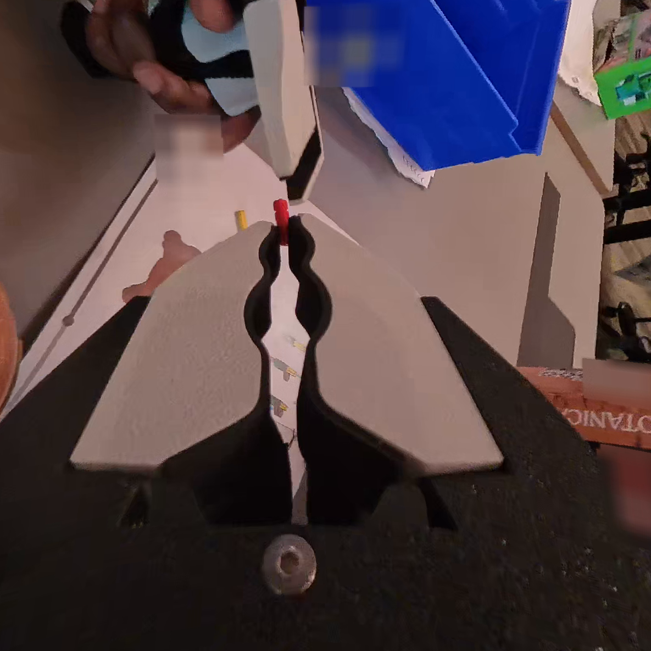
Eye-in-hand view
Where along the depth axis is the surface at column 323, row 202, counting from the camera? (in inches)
12.8 in.
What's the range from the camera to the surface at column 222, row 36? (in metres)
0.140 m.
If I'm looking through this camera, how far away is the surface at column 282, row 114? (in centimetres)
13.1 cm.
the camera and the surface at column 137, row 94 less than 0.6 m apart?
Yes.
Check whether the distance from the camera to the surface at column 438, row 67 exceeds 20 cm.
Yes.
